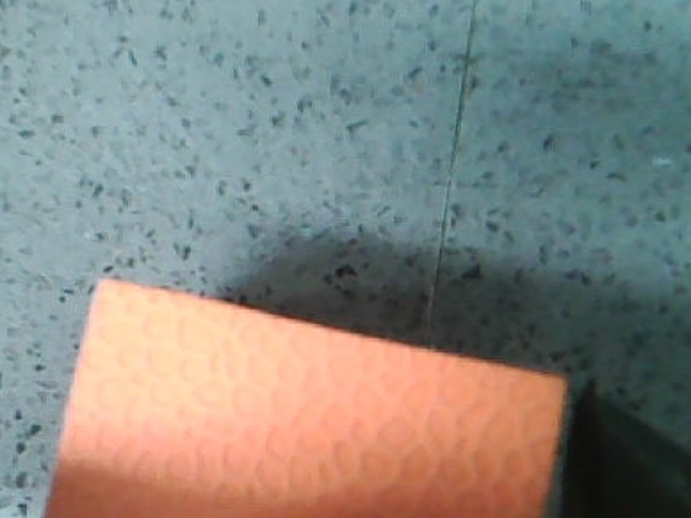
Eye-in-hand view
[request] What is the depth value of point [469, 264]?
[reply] Approx. 173 mm
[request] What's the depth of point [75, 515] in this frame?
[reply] Approx. 107 mm
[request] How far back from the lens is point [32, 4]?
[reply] Approx. 183 mm
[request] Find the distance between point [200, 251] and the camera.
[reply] Approx. 175 mm
